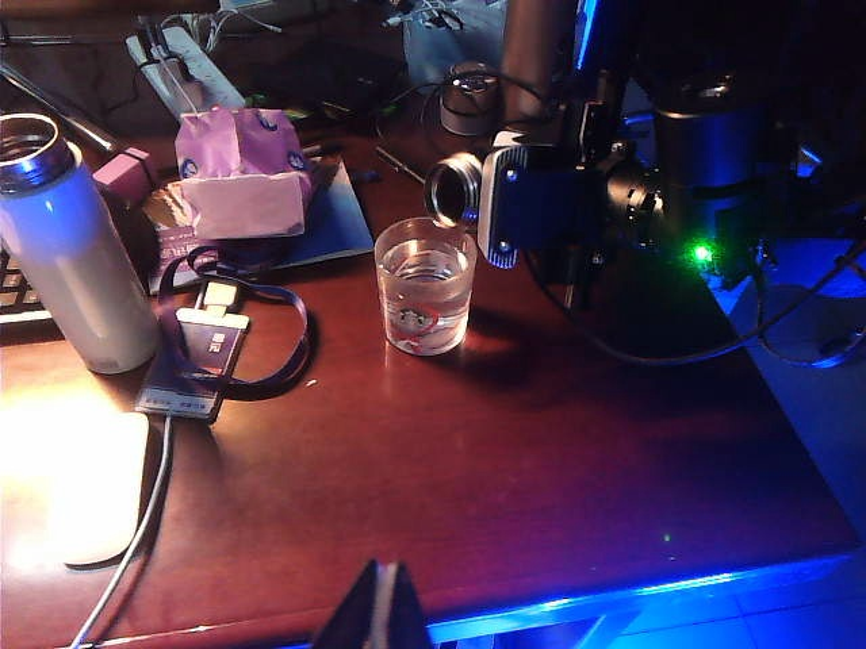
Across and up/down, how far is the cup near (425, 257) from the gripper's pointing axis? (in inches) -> Shift 0.4 inches left and 4.4 inches down.
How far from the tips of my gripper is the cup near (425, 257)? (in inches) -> Distance is 16.0 inches.
